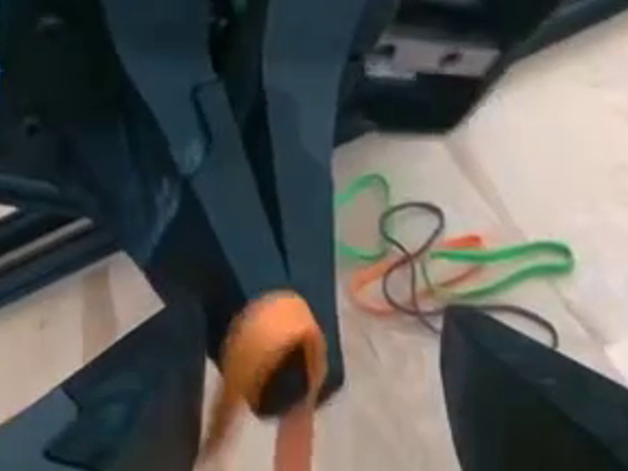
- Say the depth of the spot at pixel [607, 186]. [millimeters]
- About 396 mm.
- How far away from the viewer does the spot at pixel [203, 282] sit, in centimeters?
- About 11.2 cm.
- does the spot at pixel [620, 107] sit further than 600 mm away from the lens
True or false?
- False.
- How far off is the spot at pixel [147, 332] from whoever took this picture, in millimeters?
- About 89 mm.
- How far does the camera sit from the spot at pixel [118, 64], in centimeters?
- About 11.1 cm.
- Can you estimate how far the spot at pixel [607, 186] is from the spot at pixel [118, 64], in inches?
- About 13.5 in.
